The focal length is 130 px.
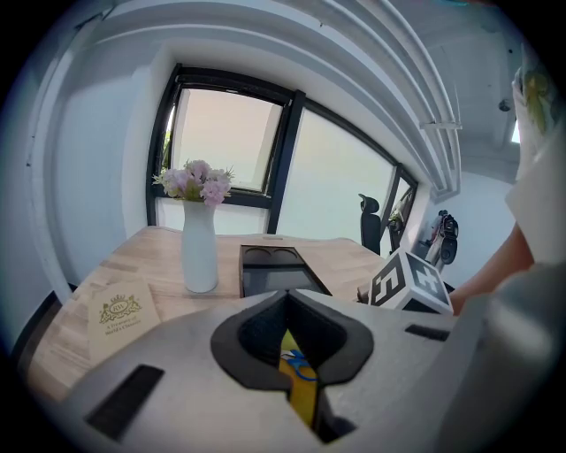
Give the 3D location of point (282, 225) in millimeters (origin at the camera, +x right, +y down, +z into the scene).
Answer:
(-22, -7, 1199)

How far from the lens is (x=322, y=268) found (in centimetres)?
54.4

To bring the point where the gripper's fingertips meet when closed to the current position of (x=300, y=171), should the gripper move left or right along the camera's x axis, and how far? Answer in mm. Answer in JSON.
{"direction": "right", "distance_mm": 123}

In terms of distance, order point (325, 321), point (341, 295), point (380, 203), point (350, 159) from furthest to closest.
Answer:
point (380, 203) > point (350, 159) > point (341, 295) > point (325, 321)

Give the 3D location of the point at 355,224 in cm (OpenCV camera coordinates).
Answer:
(89.4, -2.1, 158.9)

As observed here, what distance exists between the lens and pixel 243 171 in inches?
40.80

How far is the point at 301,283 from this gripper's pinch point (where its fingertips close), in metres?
0.246

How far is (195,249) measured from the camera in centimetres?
25.9

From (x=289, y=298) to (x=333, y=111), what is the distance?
144.4 centimetres

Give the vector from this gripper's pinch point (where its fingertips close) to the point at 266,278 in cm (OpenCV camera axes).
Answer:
(-5.5, 8.2, 22.0)

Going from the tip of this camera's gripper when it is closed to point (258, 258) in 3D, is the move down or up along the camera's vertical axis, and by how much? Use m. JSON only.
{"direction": "down", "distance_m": 0.044}

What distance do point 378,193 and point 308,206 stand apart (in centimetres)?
116.9

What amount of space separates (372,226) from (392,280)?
1.209 meters

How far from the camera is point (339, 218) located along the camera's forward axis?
56.74 inches

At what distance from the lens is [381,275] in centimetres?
13.0

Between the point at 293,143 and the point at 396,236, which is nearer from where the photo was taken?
the point at 293,143

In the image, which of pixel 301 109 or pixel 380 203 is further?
pixel 380 203

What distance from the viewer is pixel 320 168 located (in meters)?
1.150

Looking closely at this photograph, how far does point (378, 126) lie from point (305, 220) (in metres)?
1.154

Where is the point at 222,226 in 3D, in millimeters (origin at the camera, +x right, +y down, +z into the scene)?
(-496, 1, 1000)

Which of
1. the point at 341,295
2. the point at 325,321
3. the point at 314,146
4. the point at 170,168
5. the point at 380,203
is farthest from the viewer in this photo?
the point at 380,203

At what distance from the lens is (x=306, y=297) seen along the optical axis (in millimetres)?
89

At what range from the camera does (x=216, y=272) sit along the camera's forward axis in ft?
1.048

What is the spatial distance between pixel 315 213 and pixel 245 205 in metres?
0.680

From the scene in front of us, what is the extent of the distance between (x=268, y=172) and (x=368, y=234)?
99.8cm

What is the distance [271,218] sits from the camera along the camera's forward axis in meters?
1.027

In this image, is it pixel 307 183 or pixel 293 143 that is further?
pixel 307 183
